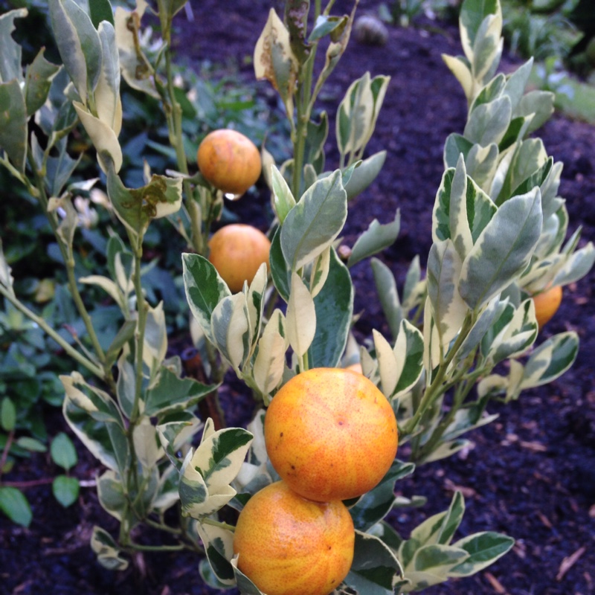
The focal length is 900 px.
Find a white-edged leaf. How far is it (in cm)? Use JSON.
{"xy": [502, 249], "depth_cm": 38.7}
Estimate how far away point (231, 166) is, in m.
0.602
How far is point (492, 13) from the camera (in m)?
0.593
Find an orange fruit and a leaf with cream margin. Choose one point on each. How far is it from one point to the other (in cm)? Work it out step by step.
Orange fruit: pixel (330, 433), depth ≈ 42.0 cm
Leaf with cream margin: pixel (109, 80), depth ≈ 45.5 cm
Difference in the image plane ≈ 20.5 cm
Depth difference = 45.5 − 42.0 = 3.5 cm
Total distance = √(difference in the image plane² + depth difference²) = √(20.5² + 3.5²) = 20.8 cm
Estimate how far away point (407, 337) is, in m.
0.507
